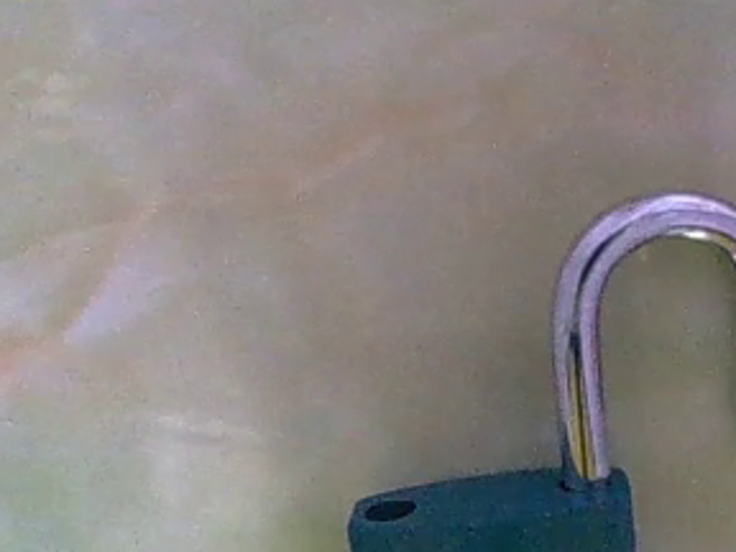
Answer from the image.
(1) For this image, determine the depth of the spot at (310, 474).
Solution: Looks like 9.5 centimeters.
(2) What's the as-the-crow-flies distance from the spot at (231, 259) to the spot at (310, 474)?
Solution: Roughly 2.1 centimeters in a straight line.
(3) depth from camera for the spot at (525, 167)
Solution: Looks like 8.7 centimeters.
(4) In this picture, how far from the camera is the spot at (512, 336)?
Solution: The spot at (512, 336) sits about 9.0 centimeters away.
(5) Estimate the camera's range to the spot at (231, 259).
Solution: It's 9.3 centimeters away.
